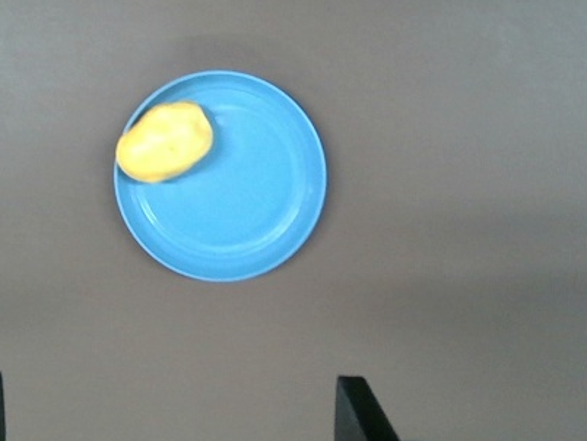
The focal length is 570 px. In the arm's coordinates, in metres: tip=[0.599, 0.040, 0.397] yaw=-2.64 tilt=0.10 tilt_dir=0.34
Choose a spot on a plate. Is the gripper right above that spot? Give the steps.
Plate: pixel (254, 208)
Spot straight below the gripper: (235, 202)
Gap right in the image ≈ 0.019 m
Gap up in the image ≈ -0.006 m
Image right, in the arm's axes = (cos(yaw), sin(yaw)) = (cos(-2.64), sin(-2.64)) = (-0.877, -0.481)
Image up, in the arm's axes = (-sin(yaw), cos(yaw)) = (0.481, -0.877)
Move = gap right × image right + gap up × image up = 0.019 × (-0.877, -0.481) + (-0.006) × (0.481, -0.877) = (-0.020, -0.004) m
New position = tip + move = (0.599, 0.040) + (-0.020, -0.004) = (0.579, 0.036) m
Distance to move = √((-0.020)² + (-0.004)²) = 0.02040 m
Lined up (within 0.02 m)? 0.02040 ≥ 0.02, so no
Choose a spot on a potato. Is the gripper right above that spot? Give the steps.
Potato: pixel (162, 142)
Spot straight below the gripper: (235, 202)
Gap right in the image ≈ -0.062 m
Gap up in the image ≈ 0.061 m
Image right, in the arm's axes = (cos(yaw), sin(yaw)) = (cos(-2.64), sin(-2.64)) = (-0.877, -0.481)
Image up, in the arm's axes = (-sin(yaw), cos(yaw)) = (0.481, -0.877)
Move = gap right × image right + gap up × image up = -0.062 × (-0.877, -0.481) + 0.061 × (0.481, -0.877) = (0.084, -0.024) m
New position = tip + move = (0.599, 0.040) + (0.084, -0.024) = (0.683, 0.016) m
Distance to move = √(0.084² + (-0.024)²) = 0.087 m
Lined up (within 0.02 m)? 0.087 ≥ 0.02, so no
